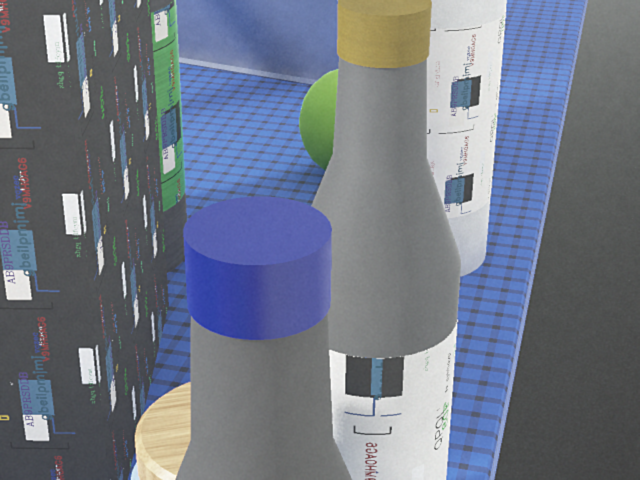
the bottle near <388, 251> compared to pixel <244, 22>, nearer: the bottle near <388, 251>
farther from viewpoint pixel <150, 269> vs pixel <369, 425>: pixel <150, 269>
pixel <526, 474> depth estimate: 167.8 cm
pixel <287, 49> distance to camera: 93.0 cm
pixel <268, 233> camera depth: 24.0 cm
distance between the bottle near <388, 251> and pixel <526, 474>: 135.0 cm
pixel <607, 67> distance from viewpoint: 315.3 cm
line length pixel <369, 425> to pixel <607, 67>: 287.8 cm
